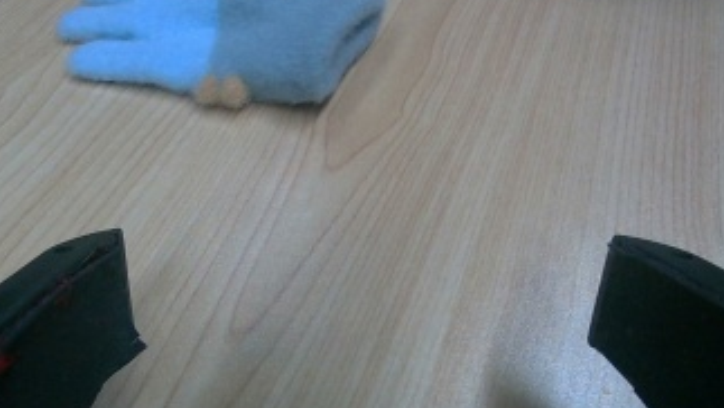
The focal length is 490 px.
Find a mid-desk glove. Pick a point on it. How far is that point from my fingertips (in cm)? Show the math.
Where the fingertips would meet: pixel (357, 268), depth: about 11.4 cm
Mid-desk glove: pixel (234, 34), depth: about 17.0 cm
Ahead = object depth - fingertip depth = 17.0 - 11.4 = 5.6 cm
Right of the fingertips: about -3.8 cm
Down from the fingertips: about -7.8 cm
Distance = sqrt(ahead^2 + right^2 + down^2) = sqrt(5.6^2 + (-3.8)^2 + (-7.8)^2) = 10.3 cm
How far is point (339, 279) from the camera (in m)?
0.13
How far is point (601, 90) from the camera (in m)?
0.16
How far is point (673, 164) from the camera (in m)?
0.14
